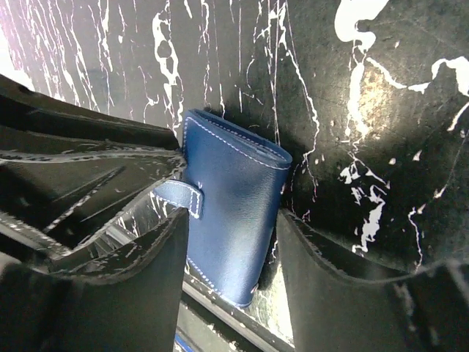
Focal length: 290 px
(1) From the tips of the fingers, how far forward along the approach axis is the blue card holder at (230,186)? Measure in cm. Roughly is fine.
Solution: 1 centimetre
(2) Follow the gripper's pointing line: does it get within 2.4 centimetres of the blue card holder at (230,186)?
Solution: yes
